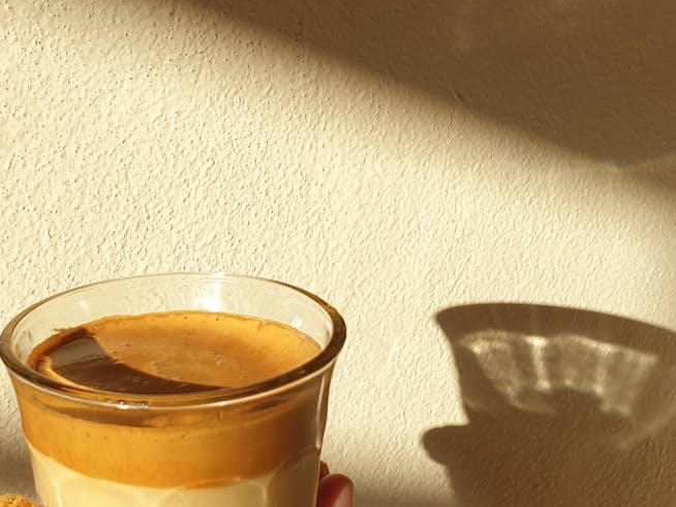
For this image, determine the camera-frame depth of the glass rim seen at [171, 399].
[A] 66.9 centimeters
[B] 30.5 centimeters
B
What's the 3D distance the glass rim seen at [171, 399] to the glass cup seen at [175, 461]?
1.9 centimeters
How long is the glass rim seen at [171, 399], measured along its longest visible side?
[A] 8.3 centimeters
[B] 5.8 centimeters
A
